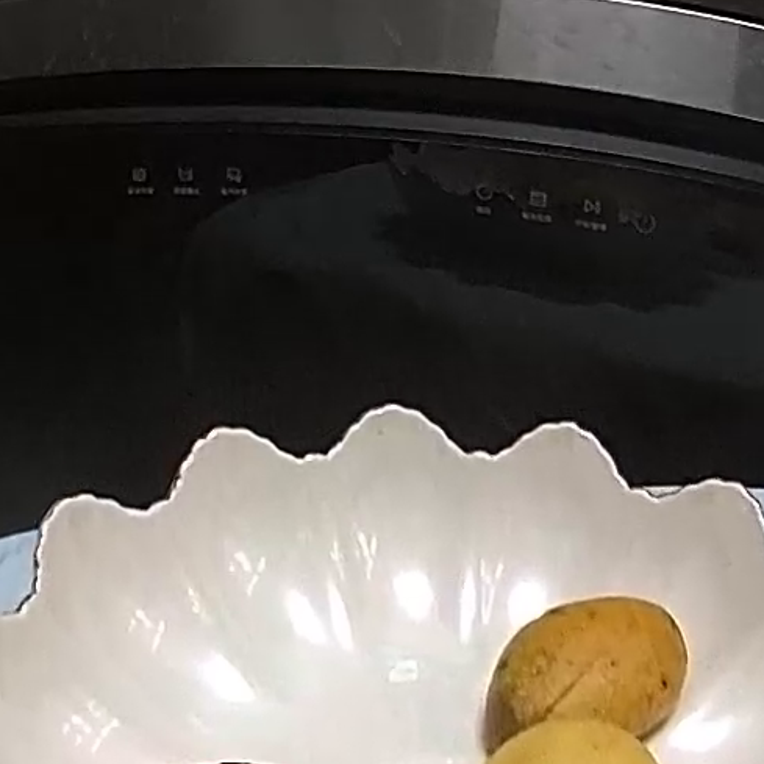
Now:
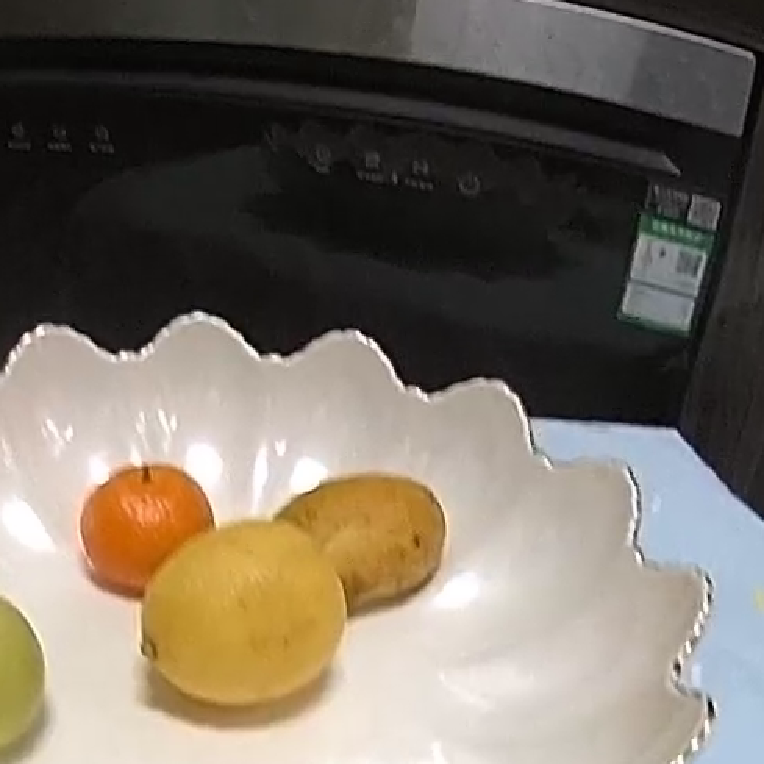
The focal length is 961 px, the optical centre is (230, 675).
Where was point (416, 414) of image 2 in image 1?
[643, 522]
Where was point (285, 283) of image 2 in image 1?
[433, 324]
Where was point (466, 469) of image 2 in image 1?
[702, 584]
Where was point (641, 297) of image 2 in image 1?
out of view
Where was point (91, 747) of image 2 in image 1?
out of view
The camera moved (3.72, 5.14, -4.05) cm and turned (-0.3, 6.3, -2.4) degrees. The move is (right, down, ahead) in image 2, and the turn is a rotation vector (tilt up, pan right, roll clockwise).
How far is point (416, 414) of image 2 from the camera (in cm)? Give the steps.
Same point in image 1: (643, 522)
Lens distortion: too large to triangulate
Depth by eye ≈ 35.9 cm
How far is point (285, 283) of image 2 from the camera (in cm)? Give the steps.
Same point in image 1: (433, 324)
Lens distortion: too large to triangulate
Depth by eye ≈ 54.1 cm
